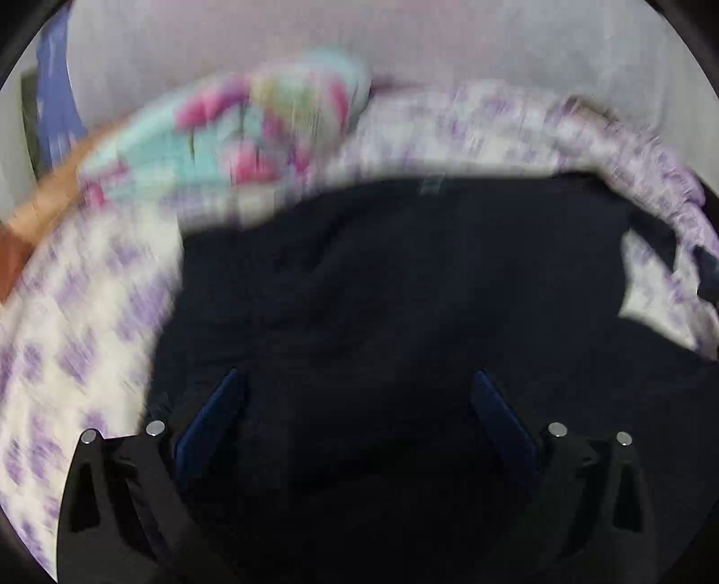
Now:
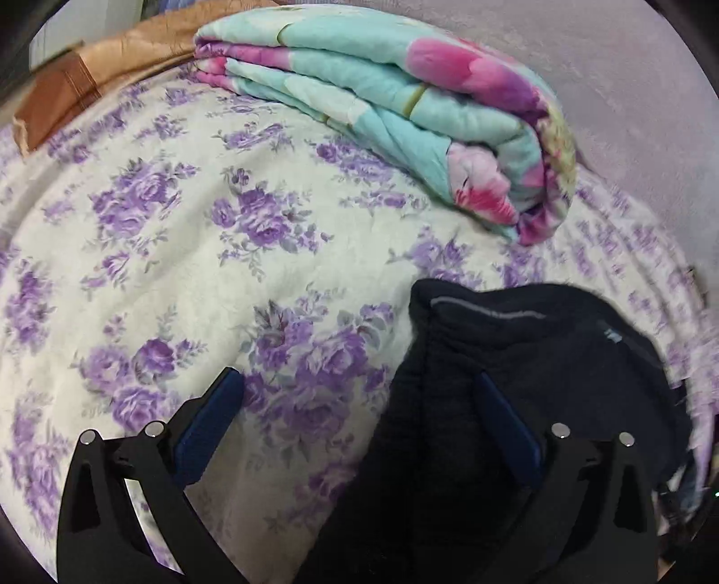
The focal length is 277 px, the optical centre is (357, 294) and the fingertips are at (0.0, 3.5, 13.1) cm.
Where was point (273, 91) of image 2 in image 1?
[131, 191]
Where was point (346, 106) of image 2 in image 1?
[167, 169]
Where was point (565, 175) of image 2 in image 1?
[290, 115]
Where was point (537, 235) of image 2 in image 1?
[307, 159]
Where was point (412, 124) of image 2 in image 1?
[197, 153]
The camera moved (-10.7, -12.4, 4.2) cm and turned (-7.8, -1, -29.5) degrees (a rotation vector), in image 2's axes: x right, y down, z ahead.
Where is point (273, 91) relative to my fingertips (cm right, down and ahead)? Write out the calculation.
Same point in image 1: (131, 191)
Lens distortion: too large to triangulate
Depth by eye ≈ 19.4 cm
Right of the camera ≈ -7.6 cm
Down from the camera ≈ -18.5 cm
Offset = (right, down, depth) − fingertips = (-7.6, -18.5, 19.4) − (0.0, 3.5, 13.1) = (-7.6, -22.0, 6.3) cm
If I closed now, would that point be between the fingertips? no
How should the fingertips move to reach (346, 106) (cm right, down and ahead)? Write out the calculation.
Same point in image 1: (167, 169)
Lens distortion: too large to triangulate
Depth by eye ≈ 18.4 cm
Right of the camera ≈ -0.9 cm
Down from the camera ≈ -15.0 cm
Offset = (right, down, depth) − fingertips = (-0.9, -15.0, 18.4) − (0.0, 3.5, 13.1) = (-0.9, -18.5, 5.3) cm
If I closed now, would that point be between the fingertips? no
